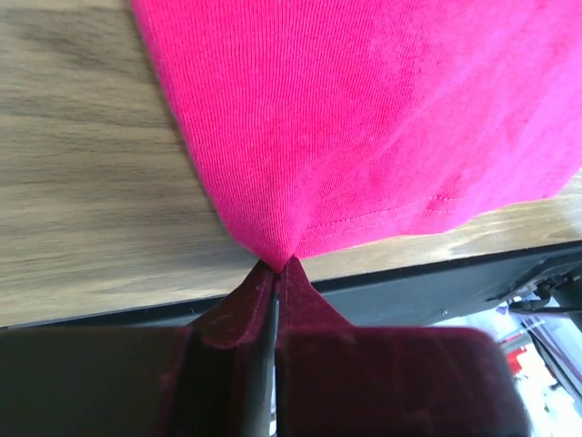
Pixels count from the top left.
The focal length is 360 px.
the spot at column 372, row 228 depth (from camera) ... 14.9 cm
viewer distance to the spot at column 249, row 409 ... 6.4 cm
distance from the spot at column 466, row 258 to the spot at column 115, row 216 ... 24.4 cm
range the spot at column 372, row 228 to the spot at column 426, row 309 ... 20.4 cm
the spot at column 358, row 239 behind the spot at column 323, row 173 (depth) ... 4.2 cm
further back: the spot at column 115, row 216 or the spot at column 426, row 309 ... The spot at column 426, row 309
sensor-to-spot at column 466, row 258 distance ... 26.3 cm
